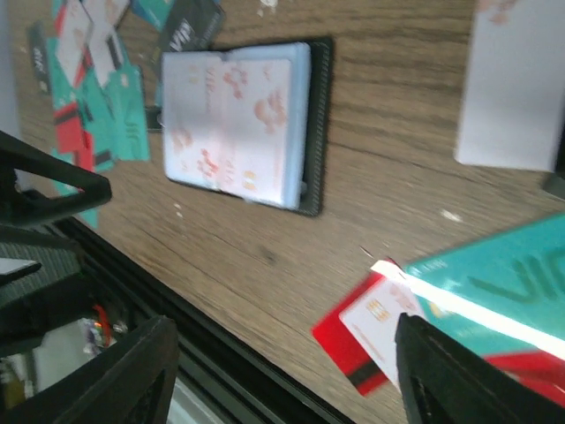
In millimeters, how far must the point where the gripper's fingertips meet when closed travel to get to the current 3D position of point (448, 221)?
116

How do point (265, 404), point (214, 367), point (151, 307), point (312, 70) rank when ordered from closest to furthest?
point (312, 70)
point (265, 404)
point (214, 367)
point (151, 307)

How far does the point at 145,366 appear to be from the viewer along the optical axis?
0.075m

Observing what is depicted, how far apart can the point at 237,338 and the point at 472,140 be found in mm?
236

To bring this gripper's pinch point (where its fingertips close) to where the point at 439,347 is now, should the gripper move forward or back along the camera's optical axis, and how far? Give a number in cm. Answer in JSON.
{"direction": "back", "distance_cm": 2.3}

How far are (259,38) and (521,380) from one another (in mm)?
239

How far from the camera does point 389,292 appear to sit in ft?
0.646

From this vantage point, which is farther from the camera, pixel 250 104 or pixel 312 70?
pixel 250 104

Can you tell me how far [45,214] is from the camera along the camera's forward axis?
20.3 cm

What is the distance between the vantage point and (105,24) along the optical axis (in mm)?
328

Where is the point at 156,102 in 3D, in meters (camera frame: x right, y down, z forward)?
(-0.109, -0.097, 0.302)

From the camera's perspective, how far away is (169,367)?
91 millimetres

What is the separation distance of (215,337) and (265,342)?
2.67 inches

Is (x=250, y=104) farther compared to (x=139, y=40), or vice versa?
(x=139, y=40)

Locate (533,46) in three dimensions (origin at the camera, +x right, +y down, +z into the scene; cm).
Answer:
(10.2, -6.7, 13.7)

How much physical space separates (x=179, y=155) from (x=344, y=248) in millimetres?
148

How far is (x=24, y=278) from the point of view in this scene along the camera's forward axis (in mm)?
154

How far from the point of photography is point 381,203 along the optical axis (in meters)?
0.191

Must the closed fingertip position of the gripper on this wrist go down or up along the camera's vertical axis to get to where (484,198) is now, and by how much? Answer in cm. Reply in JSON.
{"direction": "up", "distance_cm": 4.1}

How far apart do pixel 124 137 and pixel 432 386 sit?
350 millimetres

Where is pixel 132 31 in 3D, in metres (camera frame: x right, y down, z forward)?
(-0.133, -0.162, 0.306)

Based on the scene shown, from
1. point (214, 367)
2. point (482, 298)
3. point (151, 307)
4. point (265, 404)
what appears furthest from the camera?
point (151, 307)

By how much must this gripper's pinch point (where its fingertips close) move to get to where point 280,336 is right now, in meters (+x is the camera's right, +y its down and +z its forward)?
(-0.002, 0.060, 0.166)

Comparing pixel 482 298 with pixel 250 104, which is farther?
pixel 250 104

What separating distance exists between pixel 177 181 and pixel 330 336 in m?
0.183

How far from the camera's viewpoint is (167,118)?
269 mm

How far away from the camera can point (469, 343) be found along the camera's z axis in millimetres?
174
